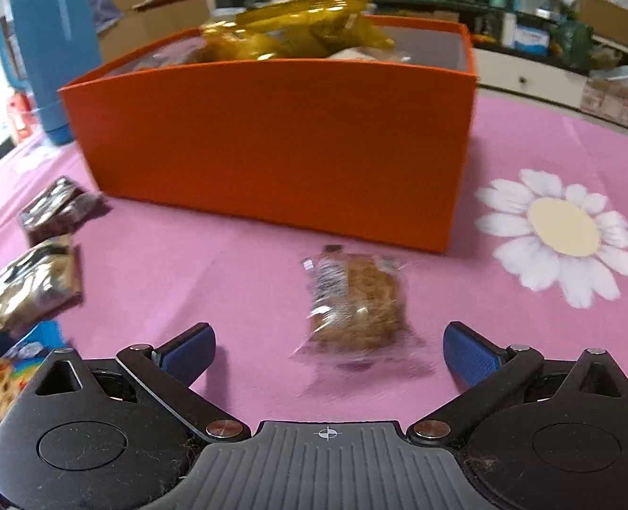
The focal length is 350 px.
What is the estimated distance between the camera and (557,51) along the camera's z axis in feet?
3.166

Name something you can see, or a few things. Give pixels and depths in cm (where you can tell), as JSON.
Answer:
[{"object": "clear-wrapped brown cake", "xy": [353, 302]}, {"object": "orange box", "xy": [277, 146], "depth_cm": 17.3}]

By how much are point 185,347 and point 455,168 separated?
134mm

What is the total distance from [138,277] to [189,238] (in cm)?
4.2

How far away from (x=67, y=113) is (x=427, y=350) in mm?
295

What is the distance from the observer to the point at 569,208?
0.691 feet

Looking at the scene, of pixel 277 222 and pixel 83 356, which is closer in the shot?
pixel 83 356

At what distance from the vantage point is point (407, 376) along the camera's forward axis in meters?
0.142

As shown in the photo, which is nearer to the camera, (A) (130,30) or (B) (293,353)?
(B) (293,353)

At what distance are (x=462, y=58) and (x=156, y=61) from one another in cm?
24.5

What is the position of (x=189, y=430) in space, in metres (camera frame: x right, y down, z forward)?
(-0.025, 0.035, 0.060)

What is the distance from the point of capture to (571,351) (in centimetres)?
13.6

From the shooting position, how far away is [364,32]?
216mm

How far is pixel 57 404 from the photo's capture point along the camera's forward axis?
0.181ft

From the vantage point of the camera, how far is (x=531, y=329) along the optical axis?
149 mm

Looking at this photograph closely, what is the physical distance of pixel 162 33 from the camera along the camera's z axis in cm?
119.8

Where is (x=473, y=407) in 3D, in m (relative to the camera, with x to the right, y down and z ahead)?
(0.033, 0.032, 0.063)

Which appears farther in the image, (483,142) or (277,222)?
(483,142)
